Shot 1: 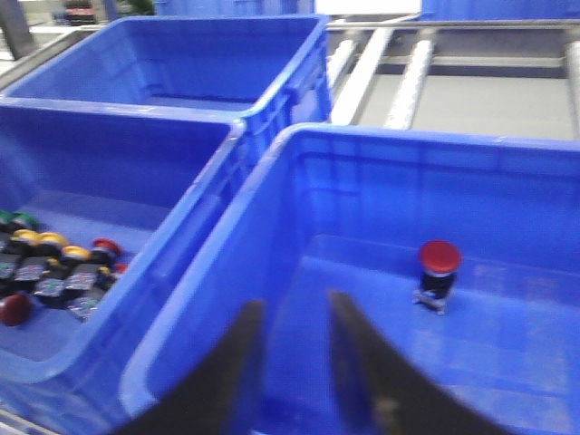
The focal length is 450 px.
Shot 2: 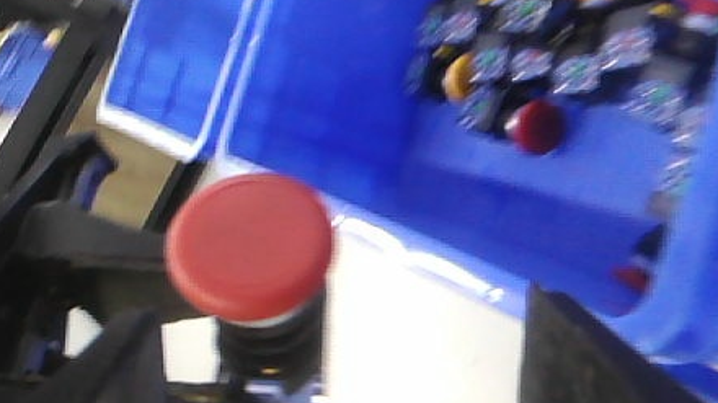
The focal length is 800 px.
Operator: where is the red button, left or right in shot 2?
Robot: left
